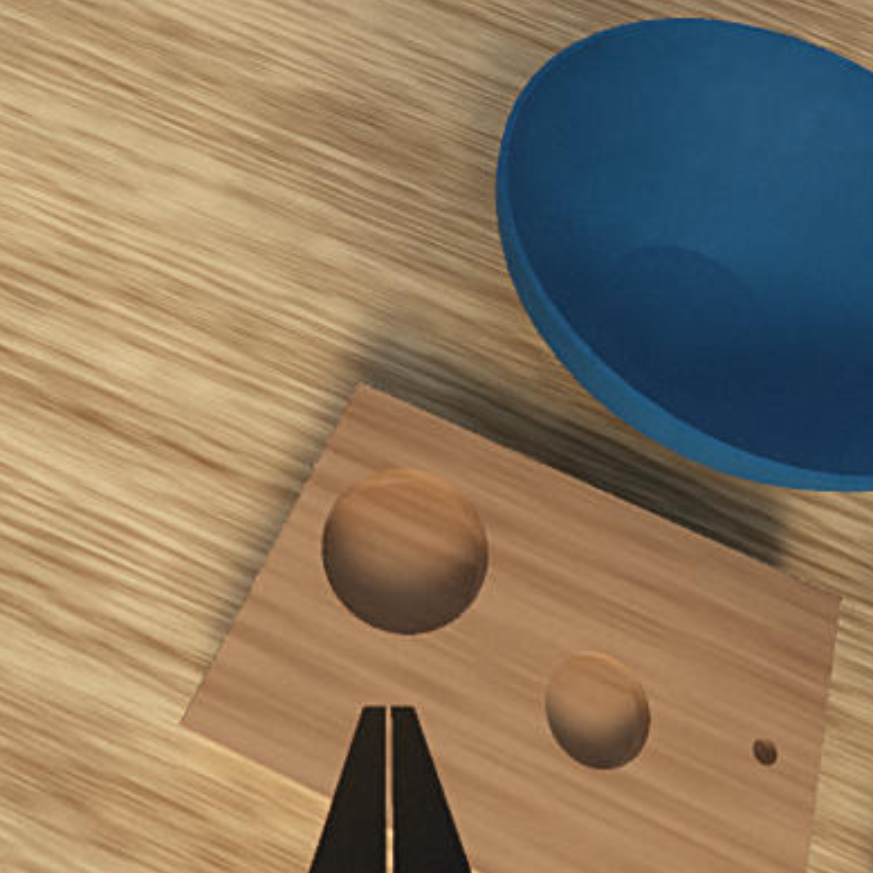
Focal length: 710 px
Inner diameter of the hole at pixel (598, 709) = 3.0 cm
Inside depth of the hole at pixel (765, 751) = 0.4 cm
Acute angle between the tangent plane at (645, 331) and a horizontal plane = 0 deg
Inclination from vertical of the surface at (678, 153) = 50 deg
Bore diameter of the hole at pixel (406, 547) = 5.0 cm
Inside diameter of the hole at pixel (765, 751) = 0.7 cm
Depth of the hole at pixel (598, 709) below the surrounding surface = 0.7 cm
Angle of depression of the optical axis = 64 deg
